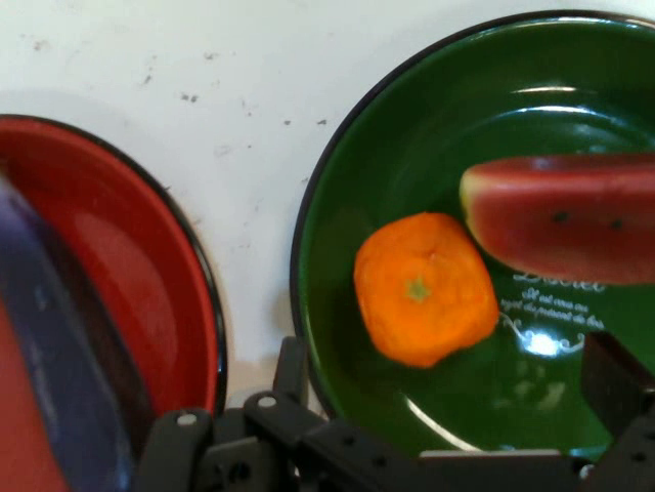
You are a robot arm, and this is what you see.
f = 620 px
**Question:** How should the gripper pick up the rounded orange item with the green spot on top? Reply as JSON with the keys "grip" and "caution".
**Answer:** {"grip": "close the jaws gently on opposite sides of it", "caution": "avoid squeezing hard or knocking the long red piece beside it"}

**Question:** I'd like the distance from the camera to the purple eggplant at (60,359).
**Answer:** 0.277 m.

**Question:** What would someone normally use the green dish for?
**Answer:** It is normally used for holding or serving food.

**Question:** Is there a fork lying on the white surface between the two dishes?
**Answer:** No, there is no fork there, just the white surface with some dark specks and marks.

